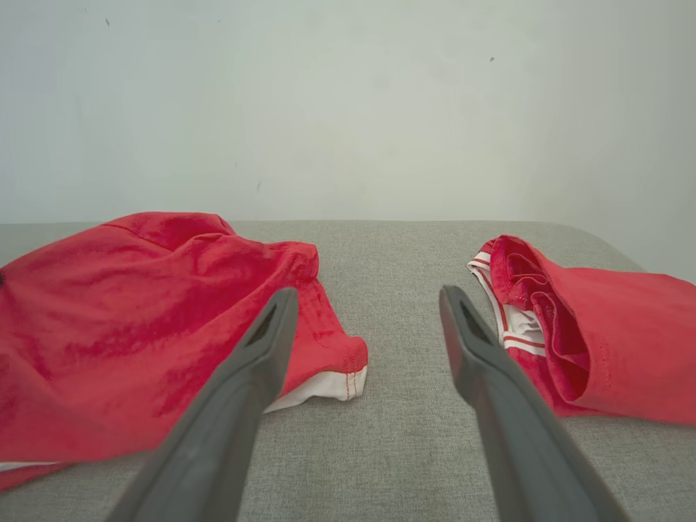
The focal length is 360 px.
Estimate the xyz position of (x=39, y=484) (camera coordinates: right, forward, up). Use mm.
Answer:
(-160, 181, -115)

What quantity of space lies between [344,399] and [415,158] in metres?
0.501

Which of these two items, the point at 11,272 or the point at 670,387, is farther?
the point at 11,272

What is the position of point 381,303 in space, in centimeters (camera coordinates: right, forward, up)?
(2.8, 29.5, -3.5)

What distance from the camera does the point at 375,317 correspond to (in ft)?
0.917

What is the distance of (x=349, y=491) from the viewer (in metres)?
0.172

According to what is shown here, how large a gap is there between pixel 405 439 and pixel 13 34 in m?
0.772

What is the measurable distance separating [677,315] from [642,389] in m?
0.086

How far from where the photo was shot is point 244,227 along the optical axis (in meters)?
0.455

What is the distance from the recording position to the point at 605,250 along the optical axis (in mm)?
426

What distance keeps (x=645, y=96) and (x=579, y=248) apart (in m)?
0.363

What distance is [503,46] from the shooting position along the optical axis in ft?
1.778

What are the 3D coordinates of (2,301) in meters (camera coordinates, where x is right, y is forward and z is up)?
(-0.212, 0.227, -0.025)

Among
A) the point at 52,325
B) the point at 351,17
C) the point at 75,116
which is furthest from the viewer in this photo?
the point at 75,116

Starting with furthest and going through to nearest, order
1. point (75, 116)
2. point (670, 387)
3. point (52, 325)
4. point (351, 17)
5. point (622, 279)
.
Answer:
point (75, 116) → point (351, 17) → point (622, 279) → point (52, 325) → point (670, 387)

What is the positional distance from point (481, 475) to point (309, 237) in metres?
0.308

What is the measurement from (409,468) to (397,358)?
0.247 feet

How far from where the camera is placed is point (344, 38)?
1.799 ft

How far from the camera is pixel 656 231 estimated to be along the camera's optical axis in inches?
25.97

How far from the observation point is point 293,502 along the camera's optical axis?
0.554 feet

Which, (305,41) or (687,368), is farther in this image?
(305,41)

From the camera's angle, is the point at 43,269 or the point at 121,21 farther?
the point at 121,21

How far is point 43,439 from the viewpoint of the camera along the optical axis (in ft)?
0.578
